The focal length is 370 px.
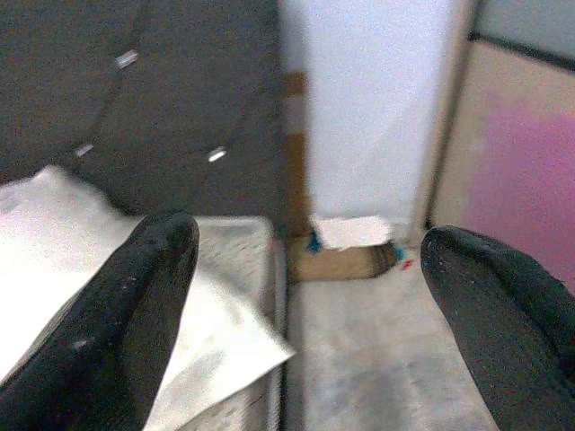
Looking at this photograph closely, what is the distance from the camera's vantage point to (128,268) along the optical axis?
0.224 ft

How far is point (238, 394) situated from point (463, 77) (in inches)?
37.17

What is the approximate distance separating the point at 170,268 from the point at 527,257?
7.5 cm

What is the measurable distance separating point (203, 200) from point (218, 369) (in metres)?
0.433

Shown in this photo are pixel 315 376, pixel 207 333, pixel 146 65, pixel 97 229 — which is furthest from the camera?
pixel 315 376

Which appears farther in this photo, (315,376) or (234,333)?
(315,376)

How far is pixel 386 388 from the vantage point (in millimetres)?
908

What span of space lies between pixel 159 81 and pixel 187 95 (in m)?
0.053

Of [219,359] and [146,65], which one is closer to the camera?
[219,359]

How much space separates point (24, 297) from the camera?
0.426 meters

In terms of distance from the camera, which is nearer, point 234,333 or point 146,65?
point 234,333

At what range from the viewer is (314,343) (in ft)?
3.321

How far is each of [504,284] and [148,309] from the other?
67 mm

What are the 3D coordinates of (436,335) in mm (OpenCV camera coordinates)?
(413, 338, 1034)

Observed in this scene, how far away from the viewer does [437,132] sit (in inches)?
42.75

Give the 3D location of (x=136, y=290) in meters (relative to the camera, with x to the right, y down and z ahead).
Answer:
(-0.027, 0.013, 0.064)

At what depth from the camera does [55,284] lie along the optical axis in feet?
1.439

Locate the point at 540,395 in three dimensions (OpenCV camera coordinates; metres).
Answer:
(0.043, 0.031, 0.062)

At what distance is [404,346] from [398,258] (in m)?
0.312

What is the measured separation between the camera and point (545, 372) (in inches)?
2.37

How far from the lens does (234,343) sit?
448 millimetres

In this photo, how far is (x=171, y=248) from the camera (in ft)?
0.260

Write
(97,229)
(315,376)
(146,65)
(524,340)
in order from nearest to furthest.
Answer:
(524,340)
(97,229)
(146,65)
(315,376)
